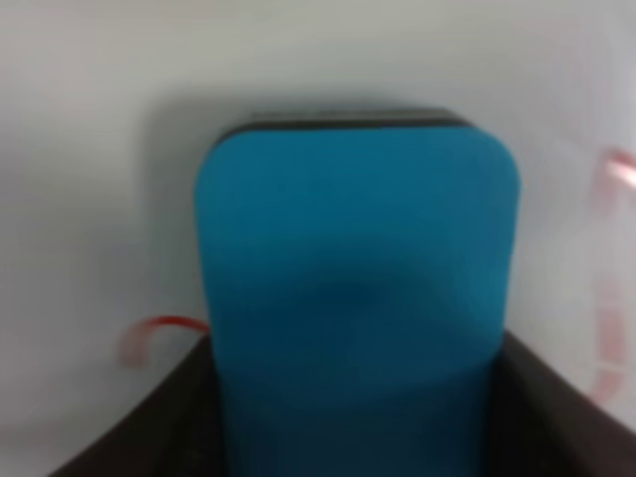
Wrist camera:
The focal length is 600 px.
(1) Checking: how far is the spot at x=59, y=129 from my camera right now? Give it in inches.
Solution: About 4.5in.
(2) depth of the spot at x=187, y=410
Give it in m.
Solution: About 0.090m.
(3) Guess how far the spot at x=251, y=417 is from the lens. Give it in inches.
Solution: About 4.1in.
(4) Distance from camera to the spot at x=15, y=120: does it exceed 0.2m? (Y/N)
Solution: N.
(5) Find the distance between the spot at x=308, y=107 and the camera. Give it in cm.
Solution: About 11.4cm.
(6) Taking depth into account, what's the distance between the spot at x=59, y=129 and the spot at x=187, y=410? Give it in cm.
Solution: About 5.9cm.
